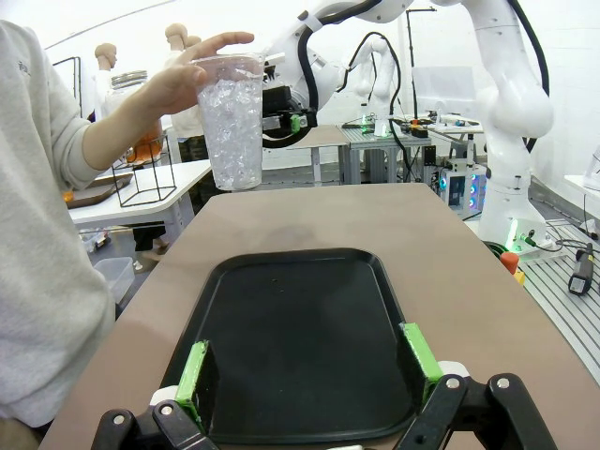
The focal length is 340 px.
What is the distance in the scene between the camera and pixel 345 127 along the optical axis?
2823mm

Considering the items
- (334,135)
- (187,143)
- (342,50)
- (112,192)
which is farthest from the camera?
(342,50)

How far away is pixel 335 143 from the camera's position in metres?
2.225

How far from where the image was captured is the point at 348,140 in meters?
2.227

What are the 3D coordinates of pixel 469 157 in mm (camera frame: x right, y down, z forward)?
(1346, -595, 2452)

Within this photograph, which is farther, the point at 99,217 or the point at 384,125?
the point at 384,125

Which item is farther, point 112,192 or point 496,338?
point 112,192

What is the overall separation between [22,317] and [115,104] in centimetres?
68.8

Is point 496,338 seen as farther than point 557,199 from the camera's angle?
No

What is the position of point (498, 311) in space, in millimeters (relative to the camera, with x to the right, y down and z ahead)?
(258, 105, 386)

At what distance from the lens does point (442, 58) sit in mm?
3468

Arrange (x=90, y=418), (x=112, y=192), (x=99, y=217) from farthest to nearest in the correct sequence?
(x=112, y=192)
(x=99, y=217)
(x=90, y=418)

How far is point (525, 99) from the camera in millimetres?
541

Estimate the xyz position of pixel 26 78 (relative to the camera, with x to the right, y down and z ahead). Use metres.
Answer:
(-0.381, -0.213, 0.325)

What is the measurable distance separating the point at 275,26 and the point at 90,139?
3.620 m

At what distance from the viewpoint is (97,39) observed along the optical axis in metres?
3.286

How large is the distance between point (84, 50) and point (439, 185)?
4455mm

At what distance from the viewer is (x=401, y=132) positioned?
2.294 meters

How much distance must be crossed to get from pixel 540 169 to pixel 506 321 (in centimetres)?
337.6

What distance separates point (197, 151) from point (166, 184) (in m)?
1.217

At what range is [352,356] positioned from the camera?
35.4 centimetres

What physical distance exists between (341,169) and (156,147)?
93.13 inches

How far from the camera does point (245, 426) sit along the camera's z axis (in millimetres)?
281
